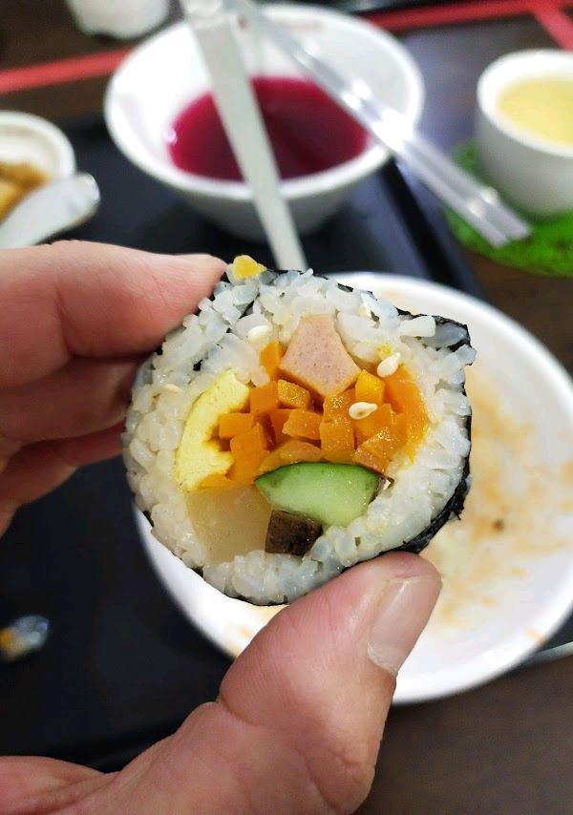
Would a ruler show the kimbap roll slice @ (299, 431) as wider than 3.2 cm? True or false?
True.
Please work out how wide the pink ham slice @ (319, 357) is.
1.0 cm.
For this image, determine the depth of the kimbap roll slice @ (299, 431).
14.9 cm.
